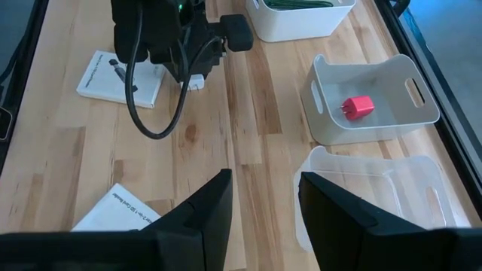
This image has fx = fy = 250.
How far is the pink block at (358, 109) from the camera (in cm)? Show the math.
True size ≈ 3.9 cm
Edge pixels: (354, 97), (361, 117)
Size in pixels = √((361 - 354)² + (117 - 97)²) = 21 px
Depth = focal length · true size / size in pixels = 250 · 3.9 / 21 = 46.4 cm
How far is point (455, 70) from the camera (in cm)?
195.0
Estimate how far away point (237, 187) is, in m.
0.368
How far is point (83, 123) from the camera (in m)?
0.367
